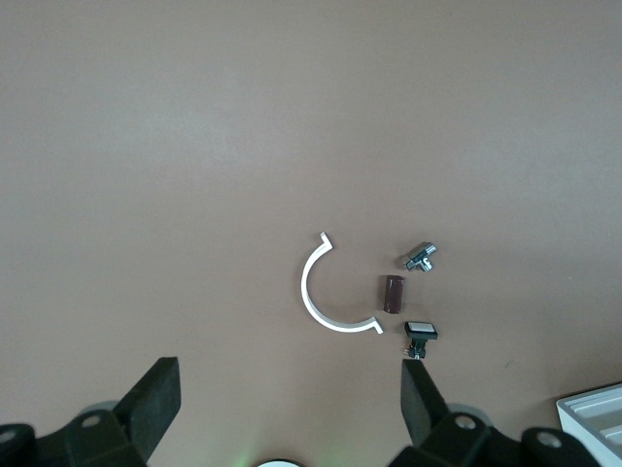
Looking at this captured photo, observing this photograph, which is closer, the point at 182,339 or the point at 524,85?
the point at 524,85

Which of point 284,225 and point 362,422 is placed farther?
point 362,422

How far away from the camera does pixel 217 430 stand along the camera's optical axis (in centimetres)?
70.9

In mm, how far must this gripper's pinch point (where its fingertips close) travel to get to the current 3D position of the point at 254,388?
582

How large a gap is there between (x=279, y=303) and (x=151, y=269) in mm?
235

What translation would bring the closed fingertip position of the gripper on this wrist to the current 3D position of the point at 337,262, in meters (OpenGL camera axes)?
(0.051, 0.020, -0.492)

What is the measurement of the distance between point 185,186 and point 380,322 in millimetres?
415

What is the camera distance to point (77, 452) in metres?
0.10

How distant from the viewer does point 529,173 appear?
0.63 m

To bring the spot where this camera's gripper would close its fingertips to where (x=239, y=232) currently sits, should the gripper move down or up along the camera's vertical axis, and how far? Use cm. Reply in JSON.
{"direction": "up", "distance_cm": 7.2}

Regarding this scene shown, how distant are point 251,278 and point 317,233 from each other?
0.466 ft

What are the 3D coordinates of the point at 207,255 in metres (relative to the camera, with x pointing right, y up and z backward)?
(-0.187, -0.031, -0.659)

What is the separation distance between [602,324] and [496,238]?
0.824 ft

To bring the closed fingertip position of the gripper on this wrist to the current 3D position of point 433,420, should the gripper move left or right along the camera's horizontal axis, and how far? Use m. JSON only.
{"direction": "right", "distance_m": 0.047}

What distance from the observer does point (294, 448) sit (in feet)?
2.33

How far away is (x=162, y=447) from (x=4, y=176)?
1.863ft

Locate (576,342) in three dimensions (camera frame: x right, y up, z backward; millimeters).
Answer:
(471, -189, -669)

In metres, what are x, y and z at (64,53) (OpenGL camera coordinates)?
(-0.410, 0.302, -0.614)

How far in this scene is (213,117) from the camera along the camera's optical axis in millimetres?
624

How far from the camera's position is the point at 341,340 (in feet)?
2.22

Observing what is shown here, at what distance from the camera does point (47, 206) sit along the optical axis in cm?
65.3

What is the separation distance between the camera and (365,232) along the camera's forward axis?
64.7 cm

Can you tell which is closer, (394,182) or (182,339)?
(394,182)

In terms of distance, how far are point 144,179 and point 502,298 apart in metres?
0.66

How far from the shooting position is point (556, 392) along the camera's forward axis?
0.68m
